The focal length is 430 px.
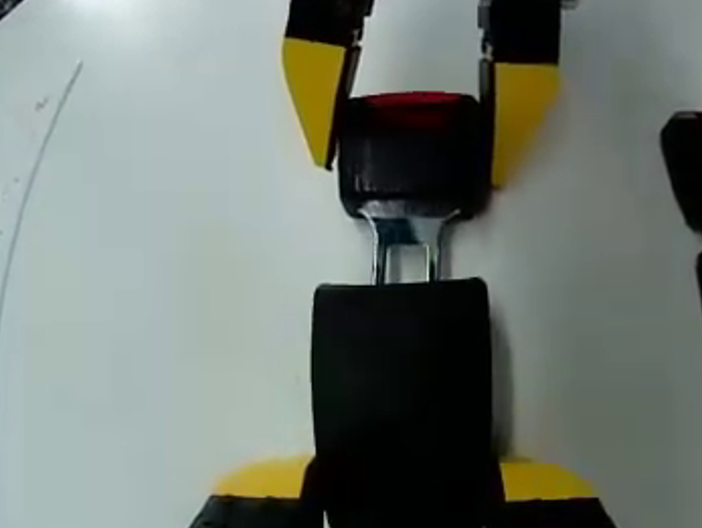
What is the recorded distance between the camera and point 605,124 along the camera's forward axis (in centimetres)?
14.4

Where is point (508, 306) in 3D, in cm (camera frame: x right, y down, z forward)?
(5.1, 1.4, 13.2)

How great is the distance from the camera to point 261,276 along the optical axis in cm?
15.8

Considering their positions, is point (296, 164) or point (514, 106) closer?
point (514, 106)

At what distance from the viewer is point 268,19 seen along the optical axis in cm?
21.8

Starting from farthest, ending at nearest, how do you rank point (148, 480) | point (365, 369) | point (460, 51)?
point (460, 51), point (148, 480), point (365, 369)

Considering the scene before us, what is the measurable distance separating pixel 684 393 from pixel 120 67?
1.166 feet

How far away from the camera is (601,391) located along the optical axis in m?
0.115

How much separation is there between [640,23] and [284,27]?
195mm

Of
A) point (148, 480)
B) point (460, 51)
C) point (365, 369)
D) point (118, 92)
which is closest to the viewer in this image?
point (365, 369)

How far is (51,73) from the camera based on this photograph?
0.287 meters

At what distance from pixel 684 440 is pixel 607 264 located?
68 millimetres

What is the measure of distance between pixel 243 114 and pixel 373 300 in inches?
4.92

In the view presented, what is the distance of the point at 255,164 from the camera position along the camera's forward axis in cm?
17.8

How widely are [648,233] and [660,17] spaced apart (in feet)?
0.459

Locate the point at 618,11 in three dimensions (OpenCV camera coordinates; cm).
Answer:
(13.7, -13.4, 16.4)

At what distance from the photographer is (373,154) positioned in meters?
0.143

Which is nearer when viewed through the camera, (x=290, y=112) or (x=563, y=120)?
(x=563, y=120)

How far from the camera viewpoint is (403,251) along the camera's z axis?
147 millimetres

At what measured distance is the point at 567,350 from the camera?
122 mm

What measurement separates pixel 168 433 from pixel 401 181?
0.422ft

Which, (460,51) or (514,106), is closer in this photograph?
(514,106)

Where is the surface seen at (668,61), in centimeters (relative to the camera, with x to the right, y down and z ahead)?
(15.0, -9.8, 14.7)
